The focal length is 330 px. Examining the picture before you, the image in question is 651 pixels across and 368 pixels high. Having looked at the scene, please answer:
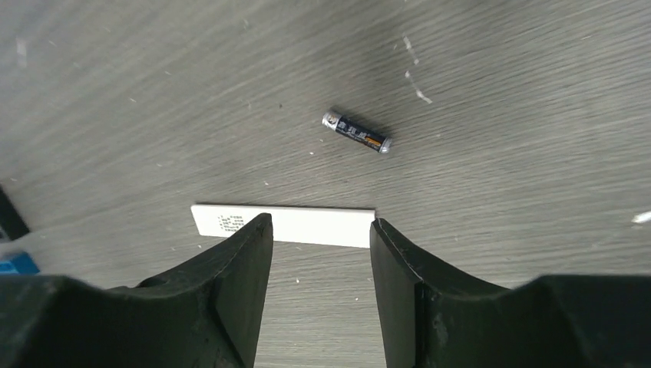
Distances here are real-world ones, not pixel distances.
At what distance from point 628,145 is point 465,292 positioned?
0.153 m

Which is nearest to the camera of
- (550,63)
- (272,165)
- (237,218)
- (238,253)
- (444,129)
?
(238,253)

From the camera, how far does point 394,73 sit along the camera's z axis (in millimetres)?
179

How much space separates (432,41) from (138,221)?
293mm

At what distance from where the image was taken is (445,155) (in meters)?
0.188

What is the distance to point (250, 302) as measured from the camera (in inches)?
4.10

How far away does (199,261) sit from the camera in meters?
0.091

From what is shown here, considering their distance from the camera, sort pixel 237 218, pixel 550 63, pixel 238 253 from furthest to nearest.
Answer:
pixel 237 218 > pixel 550 63 > pixel 238 253

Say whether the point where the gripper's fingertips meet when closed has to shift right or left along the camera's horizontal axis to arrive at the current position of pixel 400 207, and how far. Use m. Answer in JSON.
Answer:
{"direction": "right", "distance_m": 0.049}

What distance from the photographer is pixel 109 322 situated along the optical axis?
0.042 m

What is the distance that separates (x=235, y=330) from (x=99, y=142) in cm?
27.2

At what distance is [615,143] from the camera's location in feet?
0.518

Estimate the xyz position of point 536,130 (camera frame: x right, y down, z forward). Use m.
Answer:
(0.106, -0.028, 0.167)

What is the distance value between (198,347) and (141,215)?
282mm

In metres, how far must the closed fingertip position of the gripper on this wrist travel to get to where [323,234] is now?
0.091

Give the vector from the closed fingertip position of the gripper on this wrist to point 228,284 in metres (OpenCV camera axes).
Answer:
(-0.021, 0.007, -0.069)

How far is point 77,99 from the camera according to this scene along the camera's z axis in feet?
0.890

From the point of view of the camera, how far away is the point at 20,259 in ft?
1.347

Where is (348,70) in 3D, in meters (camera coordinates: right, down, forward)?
(0.012, -0.065, 0.187)

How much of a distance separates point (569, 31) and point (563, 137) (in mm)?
49

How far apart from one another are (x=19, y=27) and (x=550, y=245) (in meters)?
0.408

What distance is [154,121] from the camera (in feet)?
0.828

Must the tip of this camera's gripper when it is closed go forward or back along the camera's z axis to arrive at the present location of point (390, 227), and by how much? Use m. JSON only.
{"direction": "back", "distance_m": 0.022}

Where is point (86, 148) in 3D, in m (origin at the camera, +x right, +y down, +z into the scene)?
(-0.215, -0.033, 0.293)

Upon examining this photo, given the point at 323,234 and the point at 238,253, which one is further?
the point at 323,234

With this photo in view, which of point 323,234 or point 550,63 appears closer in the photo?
point 550,63

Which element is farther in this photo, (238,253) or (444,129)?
(444,129)
